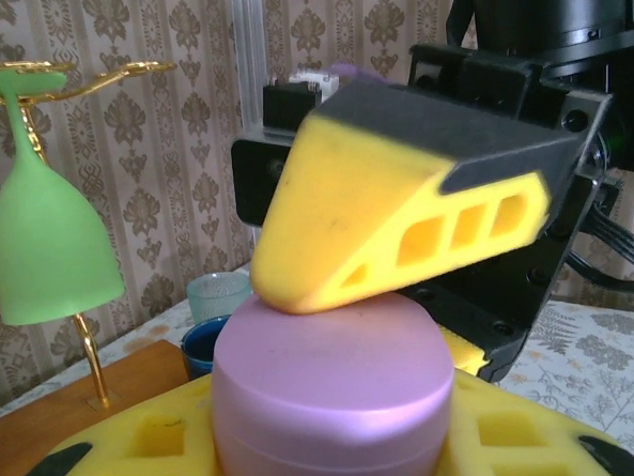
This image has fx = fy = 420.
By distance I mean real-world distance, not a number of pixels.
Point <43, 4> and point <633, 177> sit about 31.2 inches from each other.
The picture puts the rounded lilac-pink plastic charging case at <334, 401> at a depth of 2.1 inches.
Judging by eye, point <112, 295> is 12.6 inches from the camera.
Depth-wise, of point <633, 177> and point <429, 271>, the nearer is point <429, 271>.
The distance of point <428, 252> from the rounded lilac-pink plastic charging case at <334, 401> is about 1.4 inches.
